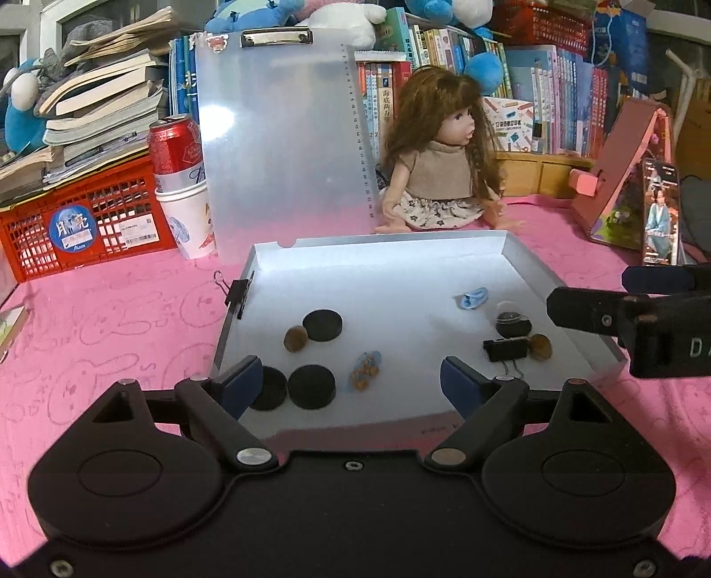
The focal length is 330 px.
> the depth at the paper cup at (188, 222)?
Seen from the camera, the paper cup at (188, 222) lies at a depth of 14.7 inches.
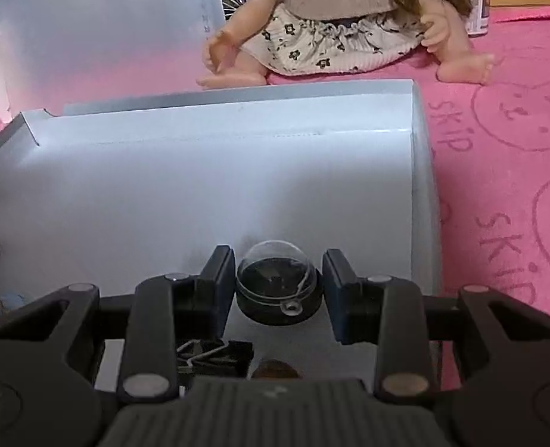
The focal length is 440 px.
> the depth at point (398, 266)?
Seen from the camera, point (398, 266) lies at a depth of 7.2 inches.
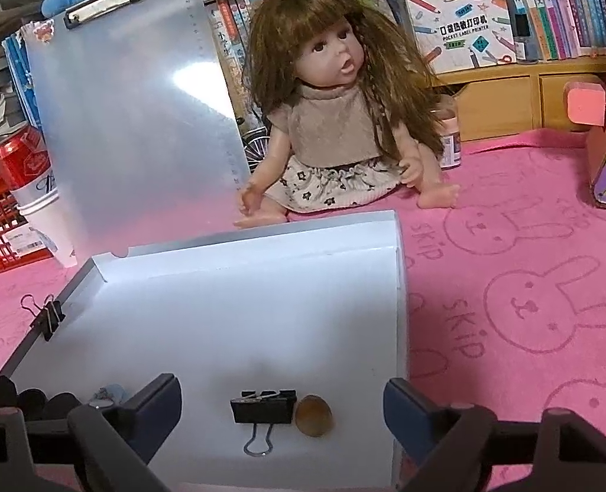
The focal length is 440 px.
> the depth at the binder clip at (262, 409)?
Seen from the camera, the binder clip at (262, 409) lies at a depth of 9.0 inches.
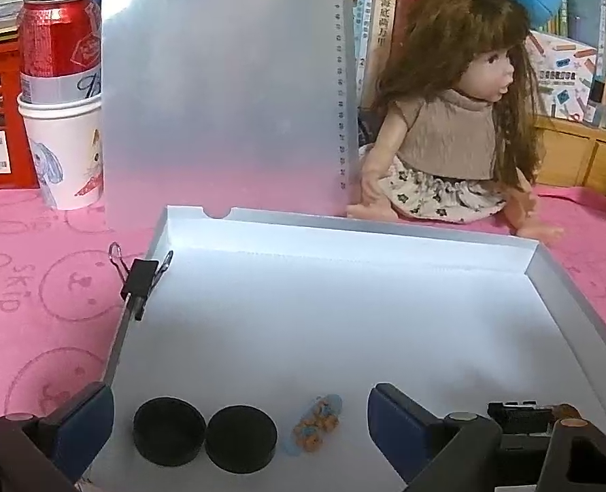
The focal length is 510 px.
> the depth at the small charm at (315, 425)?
Seen from the camera, the small charm at (315, 425) lies at a depth of 9.3 inches.
